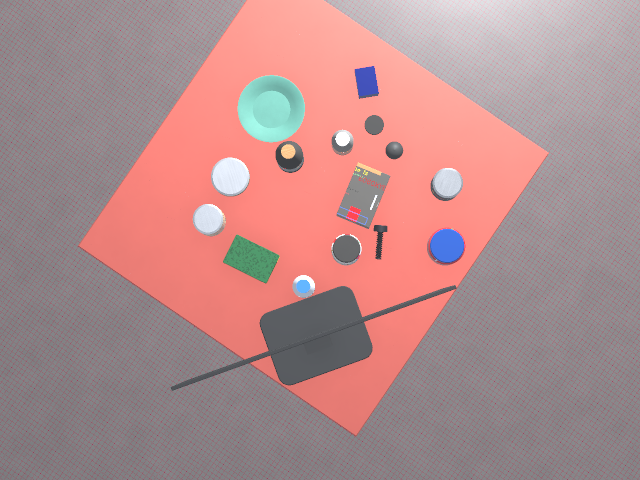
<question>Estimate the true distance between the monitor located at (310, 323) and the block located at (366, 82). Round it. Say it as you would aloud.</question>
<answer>Fifty-five centimetres.</answer>
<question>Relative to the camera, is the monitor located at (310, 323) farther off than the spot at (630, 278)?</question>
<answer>No.</answer>
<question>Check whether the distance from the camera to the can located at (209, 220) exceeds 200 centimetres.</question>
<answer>Yes.</answer>
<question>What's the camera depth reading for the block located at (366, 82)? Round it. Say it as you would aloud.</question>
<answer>Four hundred seventy-three centimetres.</answer>
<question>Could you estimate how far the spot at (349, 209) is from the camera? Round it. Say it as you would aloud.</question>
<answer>Four hundred seventy-one centimetres.</answer>
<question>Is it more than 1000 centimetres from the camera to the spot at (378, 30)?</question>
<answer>No.</answer>
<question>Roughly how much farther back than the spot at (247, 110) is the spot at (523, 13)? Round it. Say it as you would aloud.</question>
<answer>Eighty-two centimetres.</answer>
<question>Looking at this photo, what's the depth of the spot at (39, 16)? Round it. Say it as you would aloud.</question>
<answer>Five hundred sixty-one centimetres.</answer>
